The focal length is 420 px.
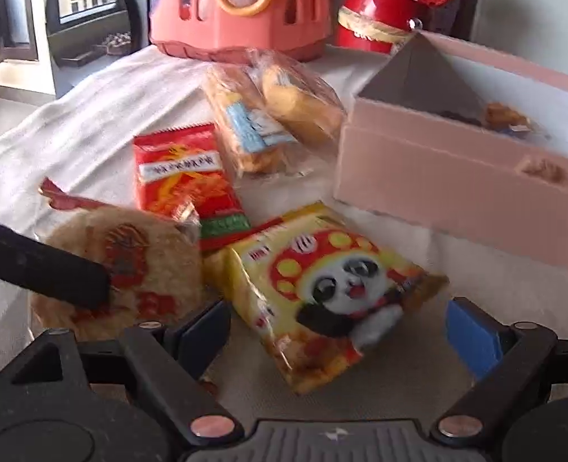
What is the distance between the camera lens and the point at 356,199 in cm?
24.5

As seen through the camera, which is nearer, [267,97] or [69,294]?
[69,294]

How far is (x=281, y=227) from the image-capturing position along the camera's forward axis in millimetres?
203

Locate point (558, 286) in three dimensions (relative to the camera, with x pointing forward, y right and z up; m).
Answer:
(0.197, 0.152, -0.033)

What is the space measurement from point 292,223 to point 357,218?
5.4cm

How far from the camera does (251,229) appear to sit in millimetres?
221

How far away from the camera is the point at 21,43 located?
1566 millimetres

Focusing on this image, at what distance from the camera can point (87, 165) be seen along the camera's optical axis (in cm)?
27.9

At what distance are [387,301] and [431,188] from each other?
0.286ft

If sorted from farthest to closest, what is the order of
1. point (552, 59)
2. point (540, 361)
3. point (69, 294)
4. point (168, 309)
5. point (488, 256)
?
point (552, 59) > point (488, 256) > point (168, 309) > point (69, 294) > point (540, 361)

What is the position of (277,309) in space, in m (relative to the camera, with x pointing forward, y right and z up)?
(0.159, -0.003, -0.030)

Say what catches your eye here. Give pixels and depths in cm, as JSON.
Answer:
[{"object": "open pink box", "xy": [501, 200], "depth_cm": 20.3}, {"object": "yellow panda packet", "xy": [326, 285], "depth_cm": 16.6}, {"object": "sesame cake", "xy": [146, 268], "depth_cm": 17.2}, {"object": "red tin", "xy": [377, 11], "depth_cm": 91.0}]

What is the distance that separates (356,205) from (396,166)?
3.8 cm

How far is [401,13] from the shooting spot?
898 millimetres

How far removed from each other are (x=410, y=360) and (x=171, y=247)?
0.374ft

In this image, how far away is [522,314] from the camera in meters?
0.184

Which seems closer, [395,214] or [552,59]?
[395,214]

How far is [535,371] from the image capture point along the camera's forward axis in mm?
64
